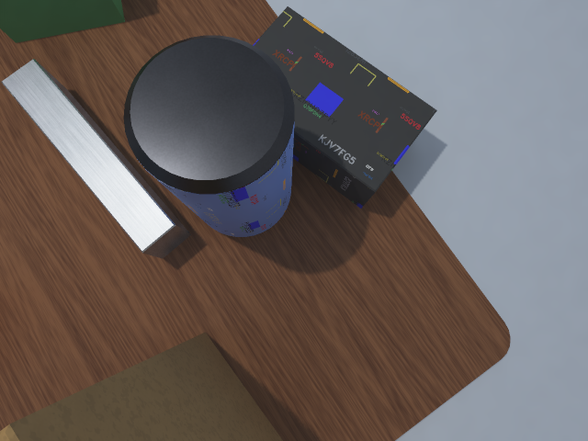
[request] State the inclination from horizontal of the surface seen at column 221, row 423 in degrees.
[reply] Roughly 90°
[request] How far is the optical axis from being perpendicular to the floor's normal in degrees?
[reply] Roughly 79°
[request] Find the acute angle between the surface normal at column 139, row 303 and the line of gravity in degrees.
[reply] Roughly 0°
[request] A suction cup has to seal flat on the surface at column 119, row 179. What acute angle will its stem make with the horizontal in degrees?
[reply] Roughly 90°
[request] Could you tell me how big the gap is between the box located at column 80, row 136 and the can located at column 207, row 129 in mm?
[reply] Roughly 13 mm
